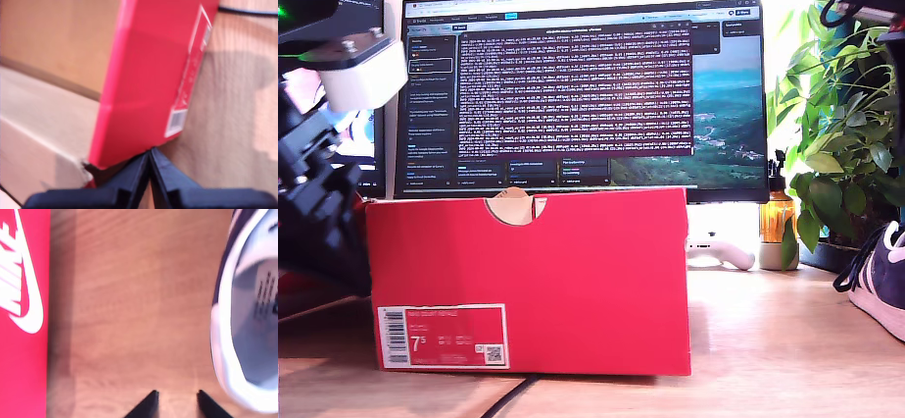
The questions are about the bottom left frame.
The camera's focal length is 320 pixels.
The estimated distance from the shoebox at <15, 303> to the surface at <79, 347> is 7.6 centimeters.
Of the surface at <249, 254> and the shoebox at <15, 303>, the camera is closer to the surface at <249, 254>.
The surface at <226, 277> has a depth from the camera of 18.9 centimeters.
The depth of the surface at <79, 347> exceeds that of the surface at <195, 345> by 4.1 centimeters.
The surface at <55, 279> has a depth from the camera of 31.9 centimeters.
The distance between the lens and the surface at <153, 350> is 28.1 centimeters.
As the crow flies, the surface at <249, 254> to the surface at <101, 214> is 16.7 centimeters.
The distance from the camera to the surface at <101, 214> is 30.3 centimeters.
